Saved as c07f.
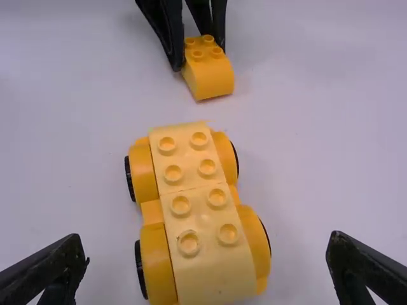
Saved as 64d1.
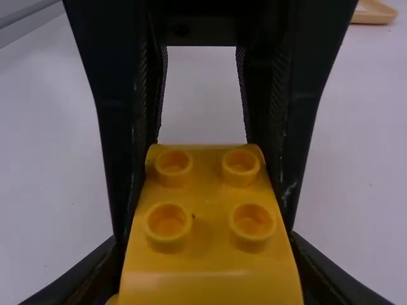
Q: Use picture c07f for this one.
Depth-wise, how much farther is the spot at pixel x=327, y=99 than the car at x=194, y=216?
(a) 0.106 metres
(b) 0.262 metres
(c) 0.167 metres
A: a
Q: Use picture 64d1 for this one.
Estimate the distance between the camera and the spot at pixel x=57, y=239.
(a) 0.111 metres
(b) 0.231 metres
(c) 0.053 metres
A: a
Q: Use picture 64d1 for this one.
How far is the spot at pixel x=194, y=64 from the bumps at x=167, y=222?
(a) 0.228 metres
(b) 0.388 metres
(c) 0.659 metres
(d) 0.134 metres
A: a
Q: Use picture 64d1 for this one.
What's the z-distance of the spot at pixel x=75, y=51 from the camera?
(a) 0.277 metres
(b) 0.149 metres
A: a
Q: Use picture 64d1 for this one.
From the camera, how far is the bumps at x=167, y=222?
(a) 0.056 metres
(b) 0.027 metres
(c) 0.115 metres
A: a
